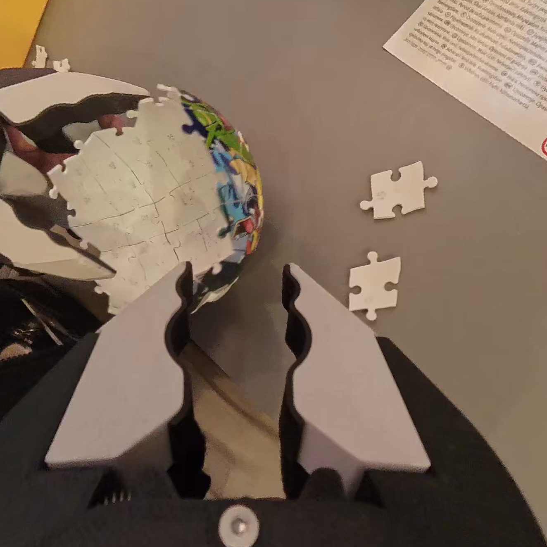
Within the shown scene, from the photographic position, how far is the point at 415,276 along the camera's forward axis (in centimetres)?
19.6

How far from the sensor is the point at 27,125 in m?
0.190

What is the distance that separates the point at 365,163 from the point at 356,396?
17.3 centimetres

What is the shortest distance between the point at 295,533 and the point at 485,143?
0.677ft

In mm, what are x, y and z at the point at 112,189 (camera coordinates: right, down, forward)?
(-99, -49, 196)

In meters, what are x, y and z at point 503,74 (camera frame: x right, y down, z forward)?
(0.114, -0.099, 0.193)

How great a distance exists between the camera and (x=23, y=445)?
57 millimetres

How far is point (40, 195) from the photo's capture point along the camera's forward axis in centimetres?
21.5

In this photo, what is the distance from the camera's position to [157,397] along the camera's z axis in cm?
7.0

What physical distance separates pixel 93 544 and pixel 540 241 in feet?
0.682

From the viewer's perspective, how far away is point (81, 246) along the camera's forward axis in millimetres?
196

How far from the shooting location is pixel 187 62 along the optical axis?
29.7 centimetres

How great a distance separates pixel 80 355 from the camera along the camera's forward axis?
7.9cm

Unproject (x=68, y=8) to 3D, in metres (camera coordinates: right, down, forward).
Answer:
(-0.247, -0.312, 0.396)

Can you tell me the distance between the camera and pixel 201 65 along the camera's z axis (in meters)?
0.289
